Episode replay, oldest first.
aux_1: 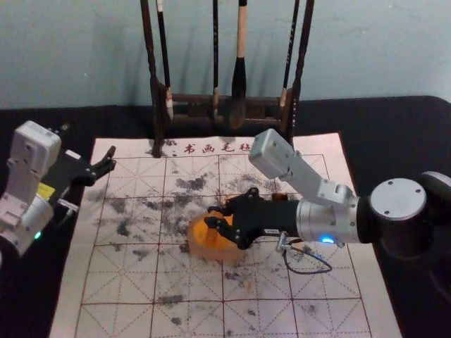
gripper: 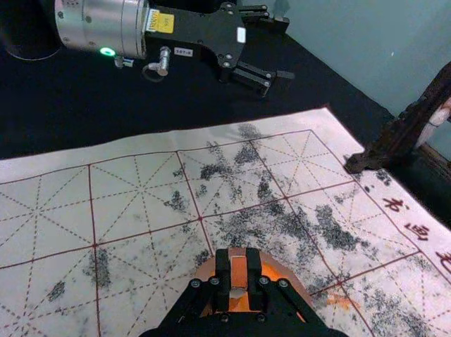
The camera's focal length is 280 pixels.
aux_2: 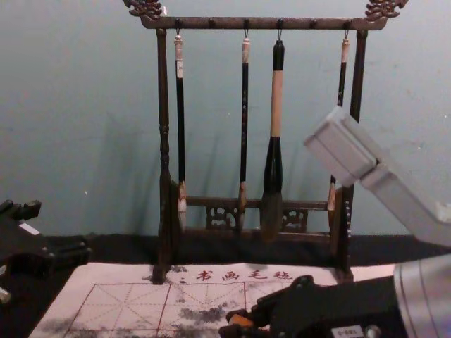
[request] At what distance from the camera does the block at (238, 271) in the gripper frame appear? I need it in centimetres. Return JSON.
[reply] {"value_cm": 14.8}
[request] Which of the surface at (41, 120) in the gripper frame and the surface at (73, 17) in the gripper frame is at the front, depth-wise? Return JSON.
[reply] {"value": "surface at (73, 17) in the gripper frame"}
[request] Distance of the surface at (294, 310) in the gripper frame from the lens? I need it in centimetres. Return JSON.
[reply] {"value_cm": 12.0}
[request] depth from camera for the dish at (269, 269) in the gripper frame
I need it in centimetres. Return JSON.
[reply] {"value_cm": 22.8}
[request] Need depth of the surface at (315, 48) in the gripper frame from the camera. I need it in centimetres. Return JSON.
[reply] {"value_cm": 57.7}
